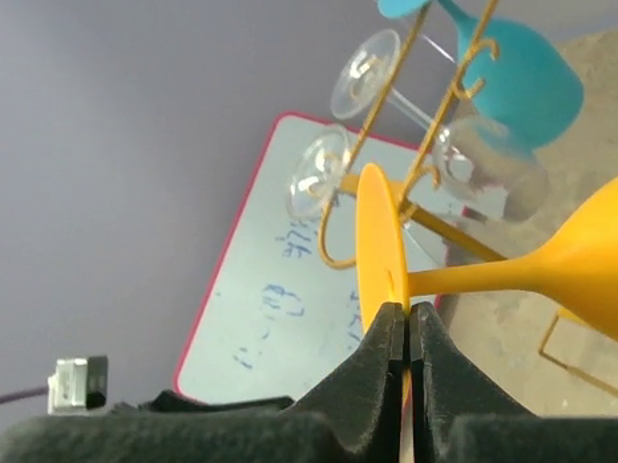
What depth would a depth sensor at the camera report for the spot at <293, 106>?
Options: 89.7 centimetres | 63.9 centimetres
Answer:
89.7 centimetres
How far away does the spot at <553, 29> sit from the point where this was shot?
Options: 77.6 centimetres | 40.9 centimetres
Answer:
77.6 centimetres
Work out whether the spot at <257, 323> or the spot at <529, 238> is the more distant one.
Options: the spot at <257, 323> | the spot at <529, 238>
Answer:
the spot at <257, 323>
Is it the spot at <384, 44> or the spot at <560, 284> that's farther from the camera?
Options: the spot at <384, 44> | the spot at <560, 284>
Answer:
the spot at <384, 44>
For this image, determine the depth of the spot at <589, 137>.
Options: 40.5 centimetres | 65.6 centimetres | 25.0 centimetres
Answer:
65.6 centimetres
